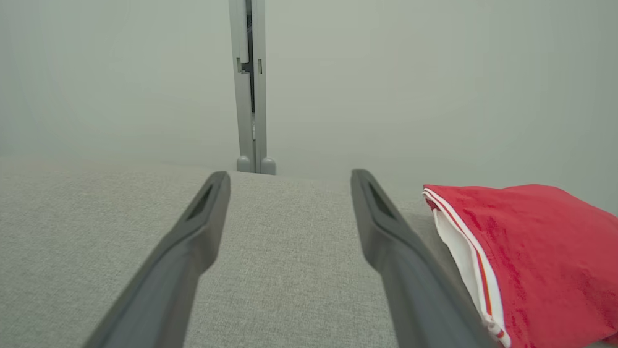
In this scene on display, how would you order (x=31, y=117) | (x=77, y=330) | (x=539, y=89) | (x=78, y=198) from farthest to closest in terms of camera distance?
(x=31, y=117)
(x=539, y=89)
(x=78, y=198)
(x=77, y=330)

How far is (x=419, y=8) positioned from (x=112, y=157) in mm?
915

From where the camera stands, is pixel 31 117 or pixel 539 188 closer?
pixel 539 188

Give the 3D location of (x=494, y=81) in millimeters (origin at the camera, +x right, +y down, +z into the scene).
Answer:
(405, -202, 688)

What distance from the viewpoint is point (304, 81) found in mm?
724

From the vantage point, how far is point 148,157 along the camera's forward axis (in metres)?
0.859

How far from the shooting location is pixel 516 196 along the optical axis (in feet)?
1.080

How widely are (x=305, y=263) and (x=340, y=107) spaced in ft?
1.667

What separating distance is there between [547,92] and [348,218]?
0.605m

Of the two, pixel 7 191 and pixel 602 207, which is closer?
pixel 7 191

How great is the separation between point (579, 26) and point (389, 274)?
82.2 cm

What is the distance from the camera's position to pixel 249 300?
268 millimetres

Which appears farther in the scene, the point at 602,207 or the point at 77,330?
the point at 602,207

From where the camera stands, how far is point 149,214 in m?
0.362

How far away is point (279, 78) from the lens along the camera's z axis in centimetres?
72.5

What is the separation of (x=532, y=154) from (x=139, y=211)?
839 millimetres

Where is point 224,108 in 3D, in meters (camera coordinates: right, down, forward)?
(-0.222, -0.172, 0.775)

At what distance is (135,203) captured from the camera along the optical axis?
38.1cm

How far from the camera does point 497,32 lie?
0.642 m

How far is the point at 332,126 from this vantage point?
770 millimetres

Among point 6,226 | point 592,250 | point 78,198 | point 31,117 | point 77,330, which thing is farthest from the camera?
point 31,117

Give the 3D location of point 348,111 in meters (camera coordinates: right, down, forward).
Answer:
(0.096, -0.152, 0.748)

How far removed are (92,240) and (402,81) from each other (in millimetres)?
659
